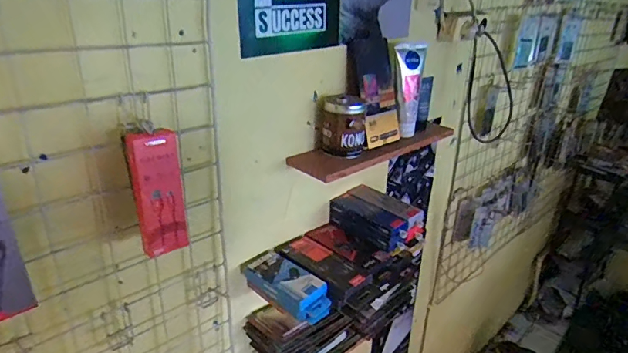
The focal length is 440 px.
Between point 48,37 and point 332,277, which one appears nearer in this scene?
point 48,37

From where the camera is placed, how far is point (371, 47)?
82.4 centimetres

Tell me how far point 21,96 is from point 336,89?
49.0 centimetres

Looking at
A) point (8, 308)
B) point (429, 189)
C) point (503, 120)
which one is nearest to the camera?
point (8, 308)

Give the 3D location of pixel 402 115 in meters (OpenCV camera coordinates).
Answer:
(0.176, -0.121, 0.879)

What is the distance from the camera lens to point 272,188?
77.5 cm

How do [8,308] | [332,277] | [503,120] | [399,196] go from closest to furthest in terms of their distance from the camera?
1. [8,308]
2. [332,277]
3. [399,196]
4. [503,120]

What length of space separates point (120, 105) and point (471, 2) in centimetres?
84.6

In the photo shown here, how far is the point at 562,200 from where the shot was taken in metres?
1.954

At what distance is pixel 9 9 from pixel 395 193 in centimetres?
80.8

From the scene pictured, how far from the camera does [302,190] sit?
812 millimetres

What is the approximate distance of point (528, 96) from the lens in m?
1.476

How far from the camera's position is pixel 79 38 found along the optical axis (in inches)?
18.71

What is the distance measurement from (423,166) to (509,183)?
611 millimetres

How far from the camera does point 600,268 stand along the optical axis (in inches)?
88.71

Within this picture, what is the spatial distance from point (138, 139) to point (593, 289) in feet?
8.141

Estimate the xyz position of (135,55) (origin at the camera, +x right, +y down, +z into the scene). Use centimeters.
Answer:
(-21.5, -14.5, 53.2)

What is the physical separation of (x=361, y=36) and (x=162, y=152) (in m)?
0.450

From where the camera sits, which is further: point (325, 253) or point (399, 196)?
point (399, 196)

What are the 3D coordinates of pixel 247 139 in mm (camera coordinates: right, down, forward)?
(-108, -59, 713)

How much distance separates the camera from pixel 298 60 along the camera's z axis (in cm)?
72.2

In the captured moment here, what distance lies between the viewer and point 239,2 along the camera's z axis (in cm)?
61.9

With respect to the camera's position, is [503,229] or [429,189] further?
[503,229]
